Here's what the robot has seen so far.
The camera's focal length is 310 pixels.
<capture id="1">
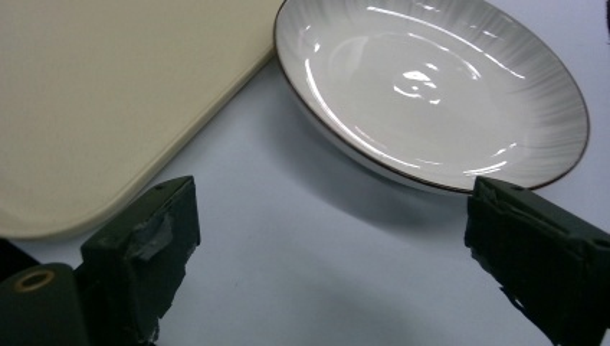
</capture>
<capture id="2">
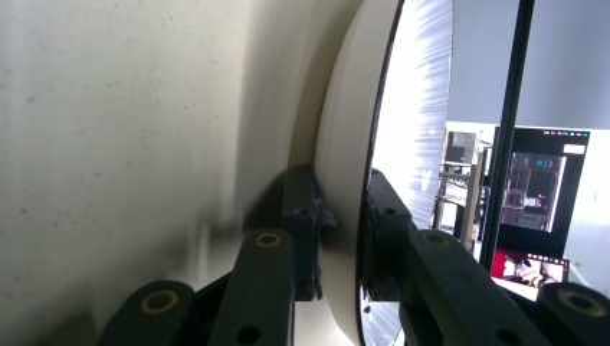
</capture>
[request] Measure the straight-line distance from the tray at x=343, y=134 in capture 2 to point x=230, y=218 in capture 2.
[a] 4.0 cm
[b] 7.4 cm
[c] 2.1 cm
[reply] a
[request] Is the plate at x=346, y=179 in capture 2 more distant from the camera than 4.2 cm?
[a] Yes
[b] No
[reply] a
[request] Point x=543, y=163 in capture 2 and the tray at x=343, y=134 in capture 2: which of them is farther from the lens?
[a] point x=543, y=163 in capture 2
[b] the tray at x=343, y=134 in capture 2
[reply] a
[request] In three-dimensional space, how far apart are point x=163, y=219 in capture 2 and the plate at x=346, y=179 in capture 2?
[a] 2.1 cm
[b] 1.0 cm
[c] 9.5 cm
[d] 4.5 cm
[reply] d
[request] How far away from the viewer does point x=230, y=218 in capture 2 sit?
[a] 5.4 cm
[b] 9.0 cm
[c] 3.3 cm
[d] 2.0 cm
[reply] b
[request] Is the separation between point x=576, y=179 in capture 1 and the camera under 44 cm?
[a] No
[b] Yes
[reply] b
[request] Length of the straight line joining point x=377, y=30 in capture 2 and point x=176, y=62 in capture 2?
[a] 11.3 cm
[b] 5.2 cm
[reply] b
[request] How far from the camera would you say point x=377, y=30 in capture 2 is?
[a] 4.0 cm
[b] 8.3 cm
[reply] b
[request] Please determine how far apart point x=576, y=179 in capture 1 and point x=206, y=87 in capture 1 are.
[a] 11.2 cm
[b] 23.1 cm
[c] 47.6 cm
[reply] b
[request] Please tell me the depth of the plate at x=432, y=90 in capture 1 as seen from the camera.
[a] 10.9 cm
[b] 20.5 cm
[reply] b
